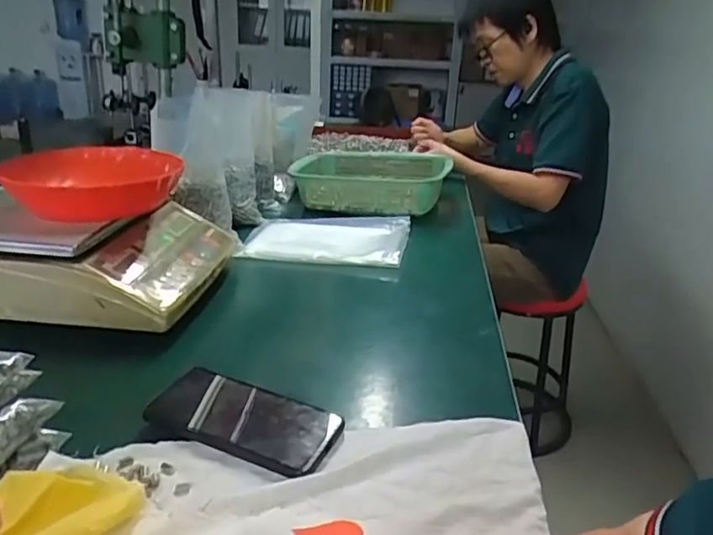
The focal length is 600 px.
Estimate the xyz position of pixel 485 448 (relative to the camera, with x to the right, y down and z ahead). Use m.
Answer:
(0.107, 0.151, 0.496)

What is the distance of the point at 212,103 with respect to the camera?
3.291 feet

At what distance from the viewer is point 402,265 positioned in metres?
0.879

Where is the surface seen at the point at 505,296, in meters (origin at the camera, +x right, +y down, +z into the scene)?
(0.361, 0.070, 1.438)

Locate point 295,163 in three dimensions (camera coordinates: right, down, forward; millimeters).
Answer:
(-121, -207, 1186)

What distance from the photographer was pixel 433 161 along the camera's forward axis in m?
1.158

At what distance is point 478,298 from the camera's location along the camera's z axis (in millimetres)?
786

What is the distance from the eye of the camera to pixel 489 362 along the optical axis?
647mm

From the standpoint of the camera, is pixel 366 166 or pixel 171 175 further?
pixel 366 166

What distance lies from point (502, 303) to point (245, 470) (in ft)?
3.536

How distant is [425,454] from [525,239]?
3.528 feet

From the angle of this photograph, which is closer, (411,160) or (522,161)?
(411,160)

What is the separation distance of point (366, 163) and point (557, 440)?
98.8 cm

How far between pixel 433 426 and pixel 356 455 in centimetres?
7.9

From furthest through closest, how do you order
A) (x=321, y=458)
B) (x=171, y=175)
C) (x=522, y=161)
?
(x=522, y=161)
(x=171, y=175)
(x=321, y=458)

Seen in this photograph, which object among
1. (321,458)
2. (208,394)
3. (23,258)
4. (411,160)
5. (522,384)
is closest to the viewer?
(321,458)

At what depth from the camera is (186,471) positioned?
0.465 metres

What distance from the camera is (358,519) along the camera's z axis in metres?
0.422

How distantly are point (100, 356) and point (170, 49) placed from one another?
99.1cm

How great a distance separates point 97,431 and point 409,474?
0.381m

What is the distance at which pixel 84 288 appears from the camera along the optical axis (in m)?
0.622

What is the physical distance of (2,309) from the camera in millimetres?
653
